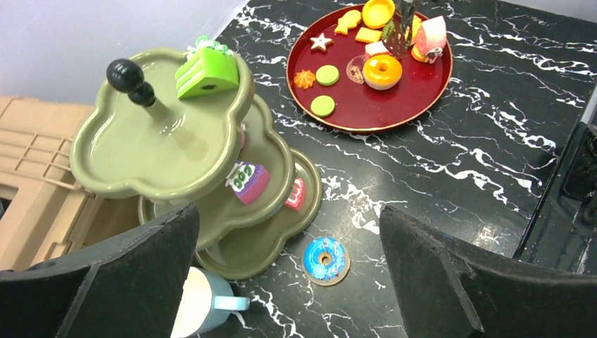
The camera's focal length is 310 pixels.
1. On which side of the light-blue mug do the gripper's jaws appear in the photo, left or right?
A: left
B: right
B: right
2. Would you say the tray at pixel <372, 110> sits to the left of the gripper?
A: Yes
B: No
B: No
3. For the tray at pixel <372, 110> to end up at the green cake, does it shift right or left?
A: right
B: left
B: left
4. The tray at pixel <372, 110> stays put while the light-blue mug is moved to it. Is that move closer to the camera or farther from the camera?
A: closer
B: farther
B: farther
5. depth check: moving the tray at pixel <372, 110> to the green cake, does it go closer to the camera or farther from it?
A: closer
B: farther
A: closer
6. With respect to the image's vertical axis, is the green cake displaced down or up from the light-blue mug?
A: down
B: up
B: up
